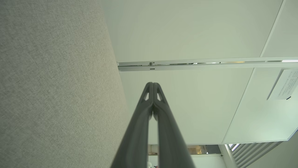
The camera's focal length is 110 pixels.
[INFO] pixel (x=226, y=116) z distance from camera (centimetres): 106.2
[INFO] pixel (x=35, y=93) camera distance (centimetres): 14.0
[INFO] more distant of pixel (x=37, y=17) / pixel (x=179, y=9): pixel (x=179, y=9)
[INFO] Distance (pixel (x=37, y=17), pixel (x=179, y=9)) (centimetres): 65.3
